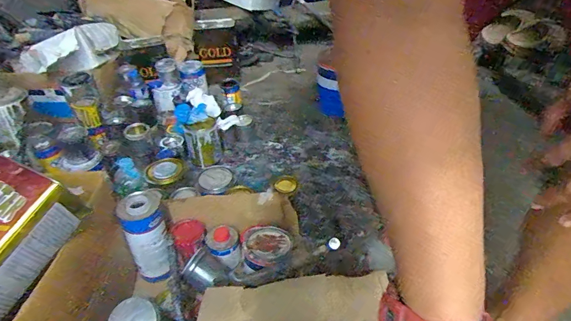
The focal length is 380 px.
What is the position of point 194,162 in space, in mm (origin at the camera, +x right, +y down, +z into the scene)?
(-270, 7, 1110)

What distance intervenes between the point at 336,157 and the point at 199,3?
905 millimetres

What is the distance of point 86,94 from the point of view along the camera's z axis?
3.750ft

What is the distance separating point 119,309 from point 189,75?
1002 mm

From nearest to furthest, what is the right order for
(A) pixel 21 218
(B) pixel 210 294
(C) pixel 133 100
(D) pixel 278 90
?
(A) pixel 21 218
(B) pixel 210 294
(C) pixel 133 100
(D) pixel 278 90

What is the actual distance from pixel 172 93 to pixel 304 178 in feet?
1.94

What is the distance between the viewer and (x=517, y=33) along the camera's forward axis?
1.358 ft

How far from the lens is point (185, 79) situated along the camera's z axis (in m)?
1.40

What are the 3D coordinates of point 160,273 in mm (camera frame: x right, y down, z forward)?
(-274, 247, 823)

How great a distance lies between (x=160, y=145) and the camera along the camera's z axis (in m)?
1.16

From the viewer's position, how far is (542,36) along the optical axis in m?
0.41

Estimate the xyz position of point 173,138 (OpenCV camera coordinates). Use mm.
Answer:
(-356, -71, 1196)

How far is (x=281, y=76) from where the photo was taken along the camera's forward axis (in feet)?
5.18

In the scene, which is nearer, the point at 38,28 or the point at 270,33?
the point at 38,28

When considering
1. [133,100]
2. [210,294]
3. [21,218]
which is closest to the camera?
[21,218]

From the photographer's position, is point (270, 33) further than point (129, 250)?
Yes

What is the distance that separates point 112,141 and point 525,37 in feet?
3.27

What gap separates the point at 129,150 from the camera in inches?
42.07

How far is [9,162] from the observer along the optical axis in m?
0.55

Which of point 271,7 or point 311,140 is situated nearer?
point 311,140

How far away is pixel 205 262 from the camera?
776mm

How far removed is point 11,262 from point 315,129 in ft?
3.17

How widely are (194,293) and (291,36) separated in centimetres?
129.2
